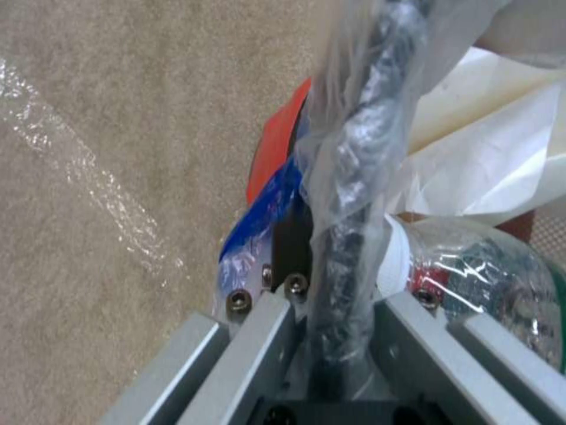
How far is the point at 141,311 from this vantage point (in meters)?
0.379

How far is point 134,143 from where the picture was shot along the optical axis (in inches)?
15.28

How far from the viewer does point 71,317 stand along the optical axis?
35.5 centimetres

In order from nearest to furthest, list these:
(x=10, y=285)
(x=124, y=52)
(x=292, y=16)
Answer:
(x=10, y=285)
(x=124, y=52)
(x=292, y=16)

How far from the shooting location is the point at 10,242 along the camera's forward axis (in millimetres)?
341

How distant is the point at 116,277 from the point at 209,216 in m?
0.133

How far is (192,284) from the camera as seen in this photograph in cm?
40.0

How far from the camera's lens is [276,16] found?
46.2 cm

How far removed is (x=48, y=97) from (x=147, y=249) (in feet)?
0.619

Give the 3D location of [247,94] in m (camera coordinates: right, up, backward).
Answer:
(-0.053, 0.132, -0.441)

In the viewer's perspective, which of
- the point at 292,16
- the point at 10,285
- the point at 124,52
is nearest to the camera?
the point at 10,285

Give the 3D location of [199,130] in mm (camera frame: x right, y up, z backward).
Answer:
(-120, 87, -416)

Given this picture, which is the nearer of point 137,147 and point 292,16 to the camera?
point 137,147

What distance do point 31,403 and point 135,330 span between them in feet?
0.408

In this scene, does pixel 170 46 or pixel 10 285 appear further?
pixel 170 46

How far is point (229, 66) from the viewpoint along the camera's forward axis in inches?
17.12

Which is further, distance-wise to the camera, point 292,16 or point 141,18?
point 292,16

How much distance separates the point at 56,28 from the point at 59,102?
0.074 metres

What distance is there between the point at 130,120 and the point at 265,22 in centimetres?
23.4

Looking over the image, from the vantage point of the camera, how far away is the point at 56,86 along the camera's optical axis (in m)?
0.366

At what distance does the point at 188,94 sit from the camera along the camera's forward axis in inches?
16.31

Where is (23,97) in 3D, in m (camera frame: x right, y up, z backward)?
(-0.323, 0.105, -0.355)

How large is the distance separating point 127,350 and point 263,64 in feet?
1.188
